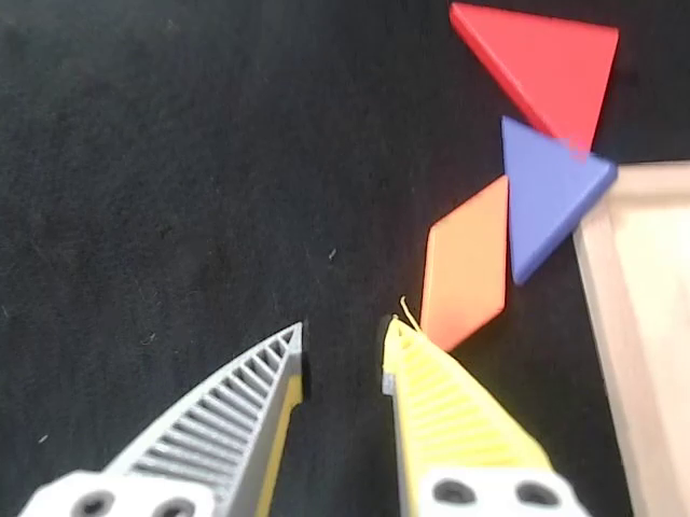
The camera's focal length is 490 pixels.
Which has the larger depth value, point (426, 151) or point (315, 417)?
Point (426, 151).
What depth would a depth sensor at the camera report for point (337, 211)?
~6.9 in.
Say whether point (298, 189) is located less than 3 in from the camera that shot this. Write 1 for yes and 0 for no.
0
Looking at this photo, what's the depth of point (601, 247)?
~6.3 in.
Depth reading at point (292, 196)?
~7.1 in.
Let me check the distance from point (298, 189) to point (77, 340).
~3.6 in.
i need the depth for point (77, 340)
~6.6 in.
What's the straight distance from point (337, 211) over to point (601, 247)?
~3.5 in.
